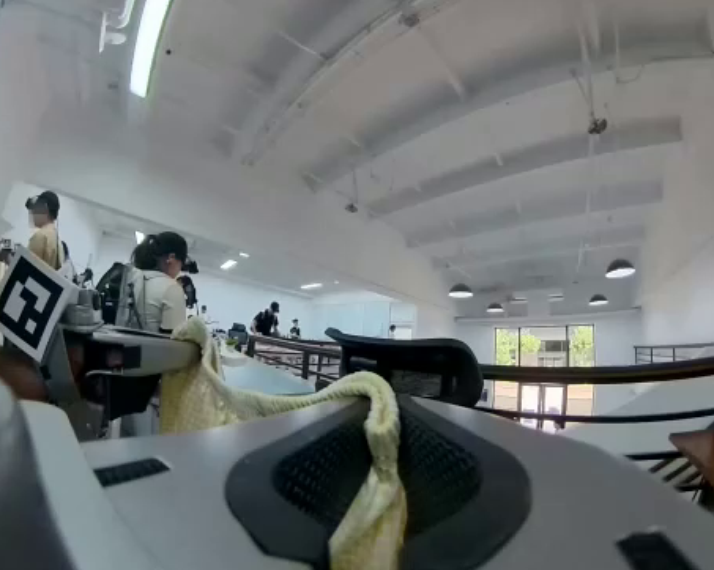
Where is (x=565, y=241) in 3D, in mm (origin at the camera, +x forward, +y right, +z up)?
(4402, 4981, 1057)

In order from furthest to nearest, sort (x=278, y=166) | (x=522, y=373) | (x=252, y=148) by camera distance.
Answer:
(x=278, y=166)
(x=252, y=148)
(x=522, y=373)

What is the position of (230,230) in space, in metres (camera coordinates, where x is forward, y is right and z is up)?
(3.493, -1.965, 0.827)

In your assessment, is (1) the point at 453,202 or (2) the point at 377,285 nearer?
(1) the point at 453,202

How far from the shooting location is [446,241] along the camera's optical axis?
5513 millimetres

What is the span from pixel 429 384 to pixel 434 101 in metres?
3.14

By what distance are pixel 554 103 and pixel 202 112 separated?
446.3 cm

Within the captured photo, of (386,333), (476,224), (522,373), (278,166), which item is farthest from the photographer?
(386,333)

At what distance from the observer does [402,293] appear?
620.8 centimetres

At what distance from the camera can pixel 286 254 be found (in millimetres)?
4138

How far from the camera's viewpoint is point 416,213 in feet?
16.55

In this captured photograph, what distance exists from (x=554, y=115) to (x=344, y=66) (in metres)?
2.61

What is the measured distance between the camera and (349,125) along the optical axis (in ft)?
9.46

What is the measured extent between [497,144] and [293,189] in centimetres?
341.9

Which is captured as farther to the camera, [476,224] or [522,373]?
[476,224]

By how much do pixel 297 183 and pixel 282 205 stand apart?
50.3cm

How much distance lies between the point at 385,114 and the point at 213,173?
2.62 meters

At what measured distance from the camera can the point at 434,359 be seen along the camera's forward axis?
0.41m

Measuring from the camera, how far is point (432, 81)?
2058mm

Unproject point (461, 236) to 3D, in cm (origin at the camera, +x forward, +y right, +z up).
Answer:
(518.1, 243.2, 114.4)

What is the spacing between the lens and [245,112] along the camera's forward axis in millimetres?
2572

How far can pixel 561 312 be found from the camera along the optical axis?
5787 millimetres
